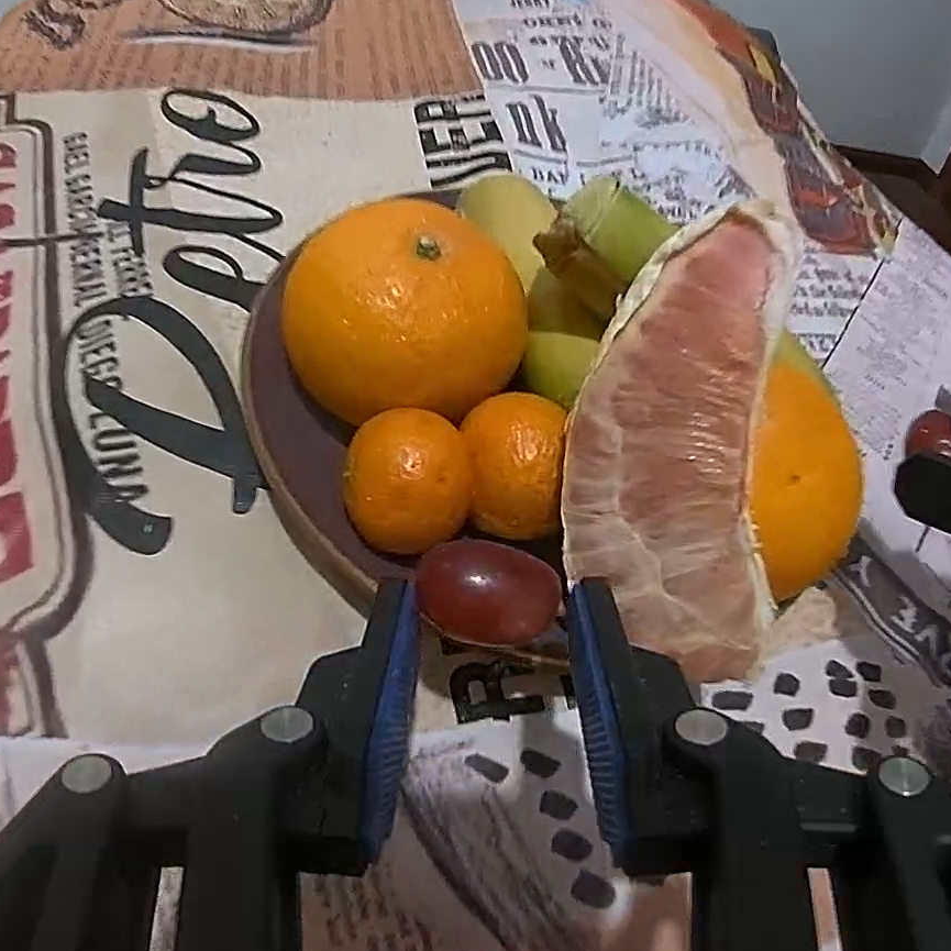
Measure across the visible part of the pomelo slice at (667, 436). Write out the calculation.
True span ≈ 4.0 cm
Edges: (566, 430), (756, 443)
Apparent span = √((756 − 566)² + (443 − 430)²) = 190 px
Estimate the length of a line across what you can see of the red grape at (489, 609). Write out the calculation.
True span ≈ 2.0 cm
Edges: (482, 649), (502, 544)
Apparent span = √((502 − 482)² + (649 − 544)²) = 107 px
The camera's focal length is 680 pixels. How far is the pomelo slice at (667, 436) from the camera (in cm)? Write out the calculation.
Depth = focal length × true span ÷ apparent span = 680 × 4.0 ÷ 190 = 14.3 cm
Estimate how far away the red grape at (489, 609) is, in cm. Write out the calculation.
Depth = focal length × true span ÷ apparent span = 680 × 2.0 ÷ 107 = 12.7 cm
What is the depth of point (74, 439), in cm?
16.7
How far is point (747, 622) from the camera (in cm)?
13.0
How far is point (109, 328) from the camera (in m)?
0.197
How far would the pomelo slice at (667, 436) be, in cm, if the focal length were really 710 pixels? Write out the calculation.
Depth = focal length × true span ÷ apparent span = 710 × 4.0 ÷ 190 = 14.9 cm
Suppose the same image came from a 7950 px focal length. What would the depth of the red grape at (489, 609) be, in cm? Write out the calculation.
Depth = focal length × true span ÷ apparent span = 7950 × 2.0 ÷ 107 = 148.6 cm
